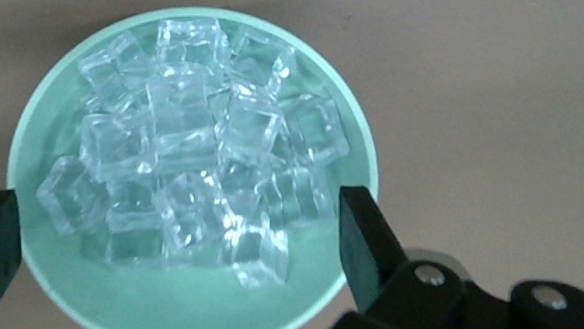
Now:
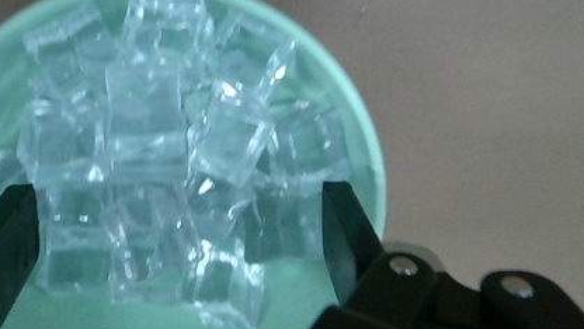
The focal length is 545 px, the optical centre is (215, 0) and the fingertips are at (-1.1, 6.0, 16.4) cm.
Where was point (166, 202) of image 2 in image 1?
[203, 185]
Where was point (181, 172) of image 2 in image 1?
[213, 160]
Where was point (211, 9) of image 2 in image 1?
[224, 27]
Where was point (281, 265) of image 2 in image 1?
[300, 230]
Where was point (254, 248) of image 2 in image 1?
[277, 217]
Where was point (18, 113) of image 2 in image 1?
[76, 125]
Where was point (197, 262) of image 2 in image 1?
[232, 231]
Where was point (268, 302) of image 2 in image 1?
[293, 262]
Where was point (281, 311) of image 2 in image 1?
[304, 268]
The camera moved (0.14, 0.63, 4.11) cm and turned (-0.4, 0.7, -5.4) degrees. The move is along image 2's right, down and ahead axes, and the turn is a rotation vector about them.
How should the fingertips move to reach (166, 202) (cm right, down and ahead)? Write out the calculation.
In image 1: (203, 185)
Lens distortion: small
With the camera's turn undone = (203, 185) rotated by (0.4, -0.7, 5.4) degrees = (179, 179)
Shift in y = 179 - 202 = -23 px
Pixels from centre = 179 - 0 = 179 px
Depth = (focal length · move down - pixels from centre · move ahead) / shift = (545 · 0.63 - 179 · 4.11) / (-23) = (343.35 - 735.69) / (-23) = -392.34 / (-23) = 17.1 cm
Right of the camera = (x - centre x) · depth / focal length = (166 - 215) · 17.1 / 545 = -1.5 cm
Down from the camera = (y - centre y) · depth / focal length = (202 - 0) · 17.1 / 545 = 6.3 cm
Offset = (right, down, depth) - fingertips = (-1.5, 6.3, 17.1) - (-1.1, 6.0, 16.4) = (-0.4, 0.3, 0.7) cm
Would closing now pinch that exact spot? maybe
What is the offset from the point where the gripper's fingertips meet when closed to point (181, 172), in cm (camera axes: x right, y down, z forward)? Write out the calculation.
In image 1: (213, 160)
Lens distortion: small
With the camera's turn undone = (213, 160) rotated by (0.4, -0.7, 5.4) degrees = (192, 155)
Shift in y = 155 - 172 = -17 px
Pixels from centre = 155 - 0 = 155 px
Depth = (focal length · move down - pixels from centre · move ahead) / shift = (545 · 0.63 - 155 · 4.11) / (-17) = (343.35 - 637.05) / (-17) = -293.7 / (-17) = 17.3 cm
Right of the camera = (x - centre x) · depth / focal length = (181 - 215) · 17.3 / 545 = -1.1 cm
Down from the camera = (y - centre y) · depth / focal length = (172 - 0) · 17.3 / 545 = 5.5 cm
Offset = (right, down, depth) - fingertips = (-1.1, 5.5, 17.3) - (-1.1, 6.0, 16.4) = (0.0, -0.5, 0.9) cm
Would closing now pinch that exact spot? maybe
